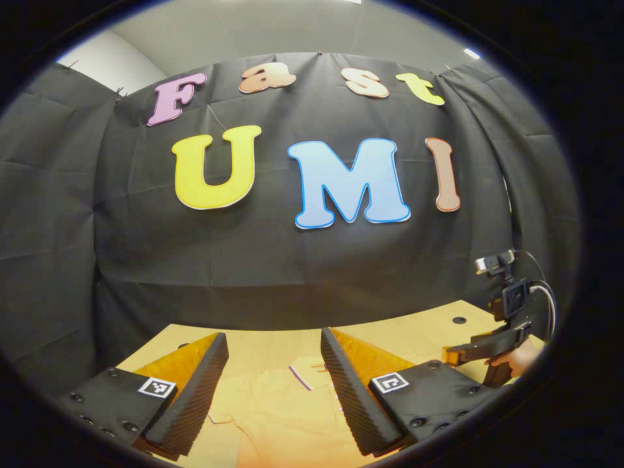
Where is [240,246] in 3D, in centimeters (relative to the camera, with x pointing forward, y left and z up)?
(61.4, 21.9, -4.5)

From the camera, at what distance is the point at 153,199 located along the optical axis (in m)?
0.589

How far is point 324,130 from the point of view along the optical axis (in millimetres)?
636

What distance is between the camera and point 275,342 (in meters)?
0.535

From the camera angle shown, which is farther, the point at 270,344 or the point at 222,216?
the point at 222,216

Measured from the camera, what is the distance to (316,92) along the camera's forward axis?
2.100ft

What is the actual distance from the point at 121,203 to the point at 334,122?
902 mm

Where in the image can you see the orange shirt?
(277,416)

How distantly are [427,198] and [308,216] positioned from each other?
0.439 meters

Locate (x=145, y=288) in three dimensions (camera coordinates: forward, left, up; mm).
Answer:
(574, 616, -239)

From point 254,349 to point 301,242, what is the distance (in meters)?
0.389

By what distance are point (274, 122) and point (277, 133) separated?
0.060 metres

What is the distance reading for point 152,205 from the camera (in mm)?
588

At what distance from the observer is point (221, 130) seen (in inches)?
24.90

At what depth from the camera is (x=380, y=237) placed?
2.064 feet

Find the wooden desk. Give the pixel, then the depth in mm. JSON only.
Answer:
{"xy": [258, 348], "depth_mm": 499}

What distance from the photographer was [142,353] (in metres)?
0.353

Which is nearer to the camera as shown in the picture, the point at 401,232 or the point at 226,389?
the point at 226,389

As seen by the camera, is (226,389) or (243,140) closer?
(226,389)
